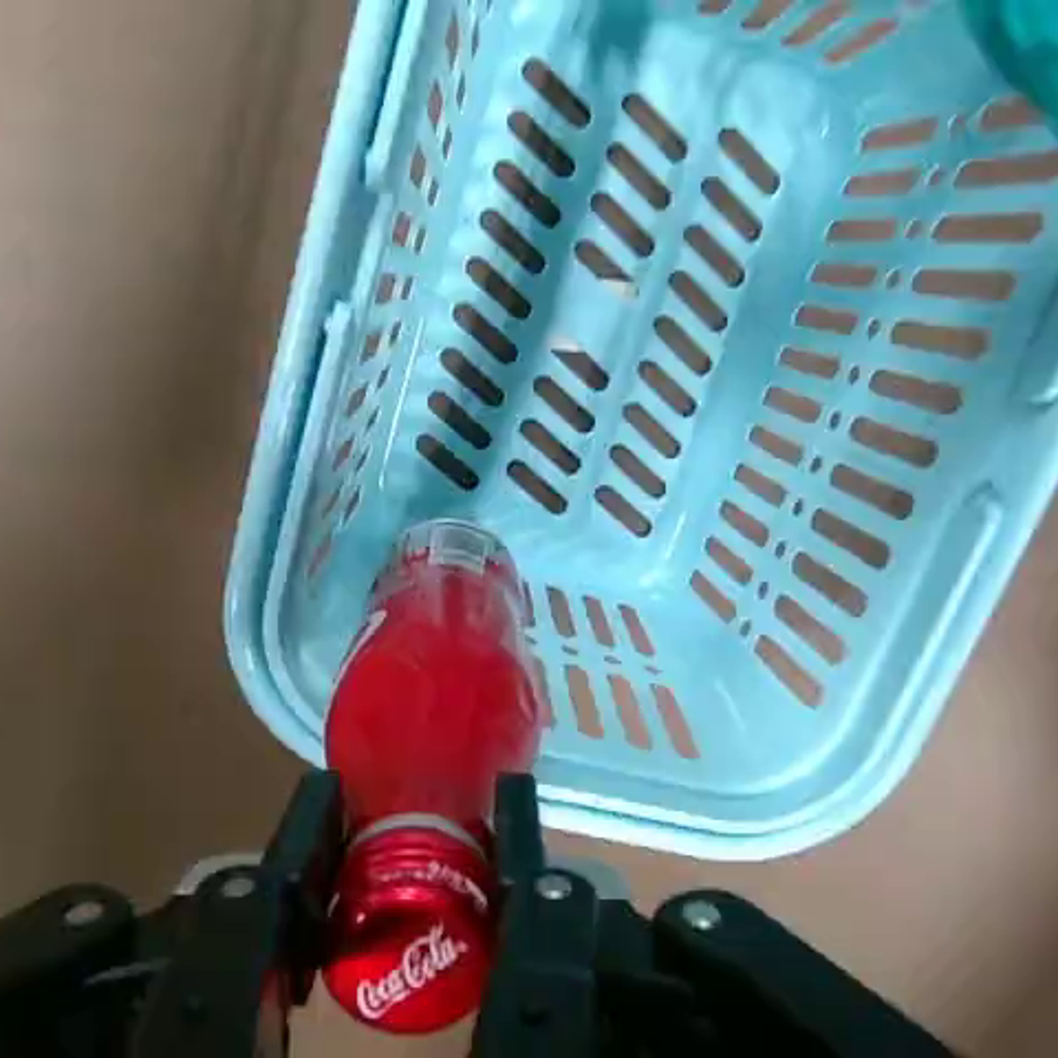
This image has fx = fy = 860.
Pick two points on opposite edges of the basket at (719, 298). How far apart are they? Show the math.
Physical span ≈ 23.4 cm
Opposite edges: (286, 309), (1054, 483)
Span in pixels = sqrt((1054 - 286)^2 + (483 - 309)^2) = 787 px
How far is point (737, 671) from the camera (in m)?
0.363
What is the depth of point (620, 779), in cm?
29.5
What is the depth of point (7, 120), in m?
0.374
